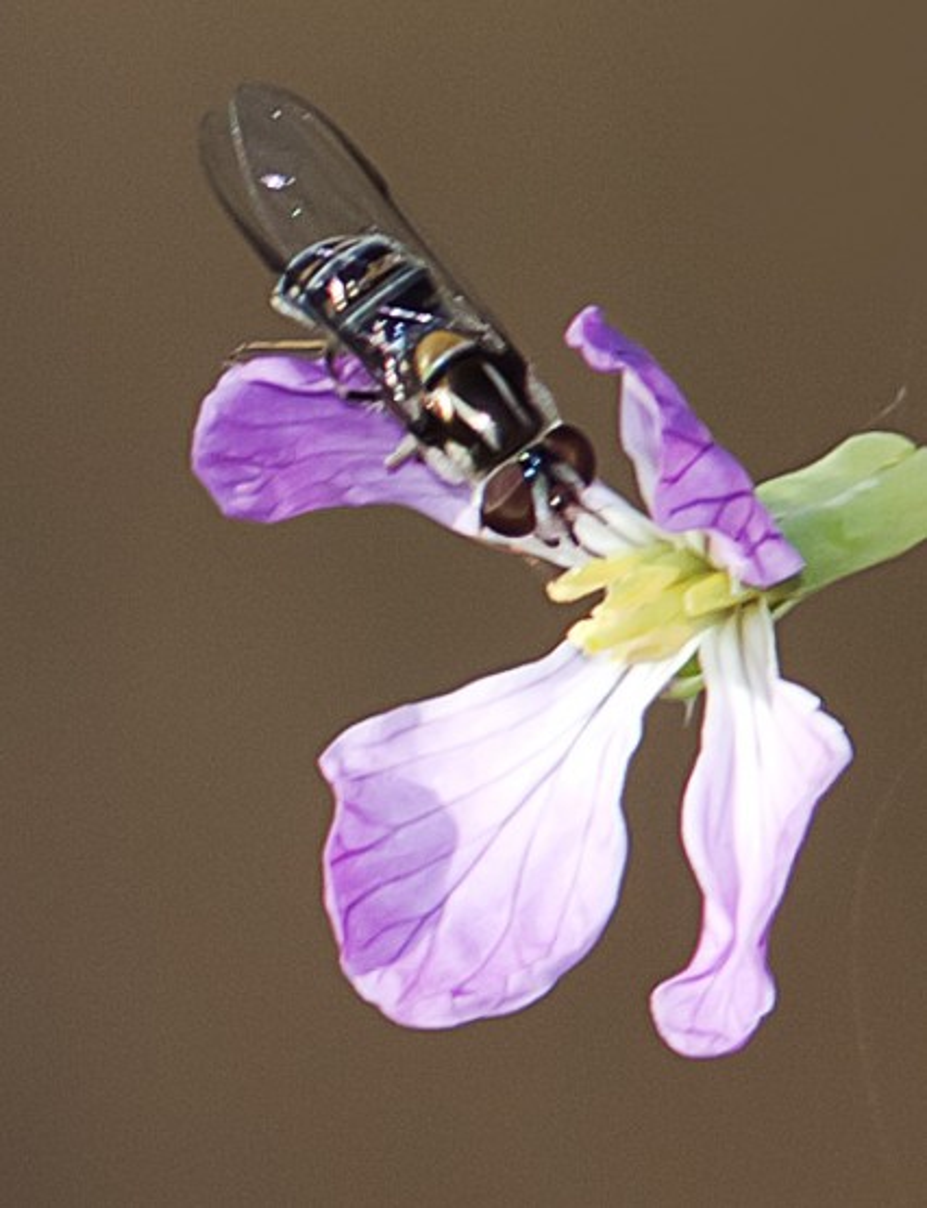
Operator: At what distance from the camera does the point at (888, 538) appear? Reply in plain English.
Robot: In this image, the depth of the point at (888, 538) is roughly 5.1 cm.
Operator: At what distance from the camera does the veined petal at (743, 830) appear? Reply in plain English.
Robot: In this image, the depth of the veined petal at (743, 830) is roughly 5.2 cm.
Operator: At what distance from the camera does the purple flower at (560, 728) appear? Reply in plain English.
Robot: In this image, the depth of the purple flower at (560, 728) is roughly 5.8 cm.
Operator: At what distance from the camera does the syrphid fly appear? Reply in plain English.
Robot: In this image, the depth of the syrphid fly is roughly 5.5 cm.
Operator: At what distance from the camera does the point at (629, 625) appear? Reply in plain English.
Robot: In this image, the depth of the point at (629, 625) is roughly 5.6 cm.
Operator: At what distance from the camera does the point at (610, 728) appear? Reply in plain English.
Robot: In this image, the depth of the point at (610, 728) is roughly 5.7 cm.
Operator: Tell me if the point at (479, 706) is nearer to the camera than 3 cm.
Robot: no
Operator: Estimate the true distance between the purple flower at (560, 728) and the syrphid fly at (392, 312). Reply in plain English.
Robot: A straight line from the purple flower at (560, 728) to the syrphid fly at (392, 312) would be 0.8 cm long.
